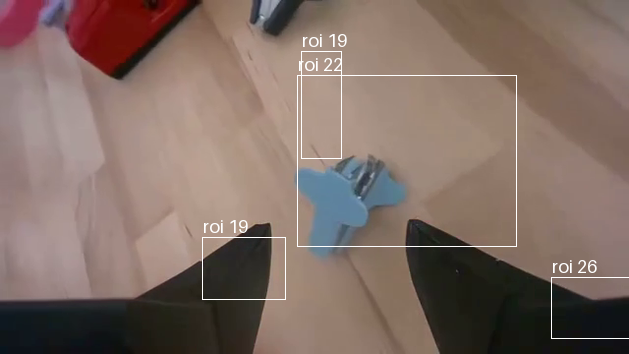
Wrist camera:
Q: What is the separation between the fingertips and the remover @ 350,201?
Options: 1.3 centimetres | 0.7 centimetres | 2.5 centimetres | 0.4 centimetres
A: 2.5 centimetres
